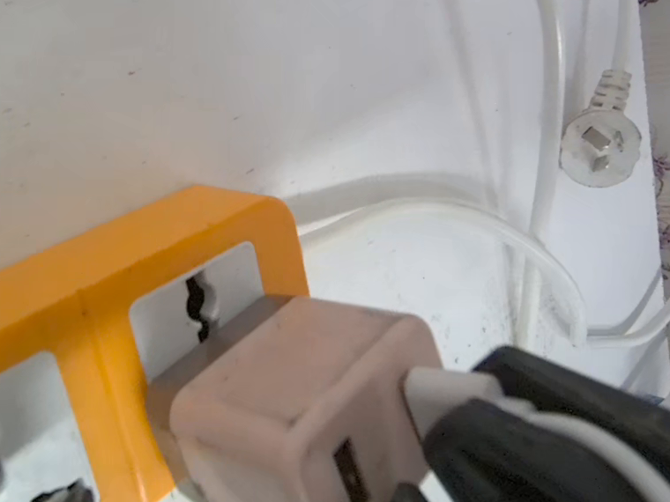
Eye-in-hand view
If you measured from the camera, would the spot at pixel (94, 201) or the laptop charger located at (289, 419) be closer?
the laptop charger located at (289, 419)
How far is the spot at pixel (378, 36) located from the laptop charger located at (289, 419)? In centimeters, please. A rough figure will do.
14 cm
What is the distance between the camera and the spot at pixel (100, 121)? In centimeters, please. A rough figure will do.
14 cm
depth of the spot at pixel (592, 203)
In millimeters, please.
347 mm
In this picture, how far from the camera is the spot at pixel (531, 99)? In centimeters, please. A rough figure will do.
28 cm
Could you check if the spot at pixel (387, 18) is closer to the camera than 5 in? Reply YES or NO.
NO
